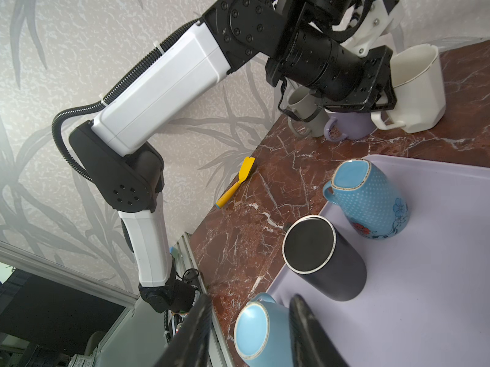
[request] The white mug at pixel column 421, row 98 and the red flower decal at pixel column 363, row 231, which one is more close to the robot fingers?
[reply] The red flower decal
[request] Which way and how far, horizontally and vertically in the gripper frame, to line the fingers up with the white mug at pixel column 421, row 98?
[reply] Right: 267 mm, then up: 56 mm
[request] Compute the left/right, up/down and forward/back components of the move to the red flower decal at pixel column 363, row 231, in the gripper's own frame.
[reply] Right: 179 mm, then down: 111 mm, then forward: 185 mm
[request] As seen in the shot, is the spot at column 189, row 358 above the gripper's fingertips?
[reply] No
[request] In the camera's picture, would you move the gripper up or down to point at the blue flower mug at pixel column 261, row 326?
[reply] Down
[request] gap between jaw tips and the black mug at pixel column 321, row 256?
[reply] 186 mm
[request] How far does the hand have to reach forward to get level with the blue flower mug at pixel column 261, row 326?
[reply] 87 mm
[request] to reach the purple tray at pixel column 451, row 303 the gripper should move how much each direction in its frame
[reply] Right: 224 mm, then down: 120 mm, then forward: 81 mm
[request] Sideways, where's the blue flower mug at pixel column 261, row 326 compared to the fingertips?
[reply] Right: 20 mm
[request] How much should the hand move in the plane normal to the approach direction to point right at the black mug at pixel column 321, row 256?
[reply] Right: 93 mm, then down: 100 mm
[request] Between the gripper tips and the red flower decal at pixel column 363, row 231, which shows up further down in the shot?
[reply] The gripper tips
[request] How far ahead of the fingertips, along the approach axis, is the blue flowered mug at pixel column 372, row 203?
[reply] 166 mm
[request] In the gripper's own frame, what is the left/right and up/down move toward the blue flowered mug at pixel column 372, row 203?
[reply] Right: 165 mm, then down: 53 mm
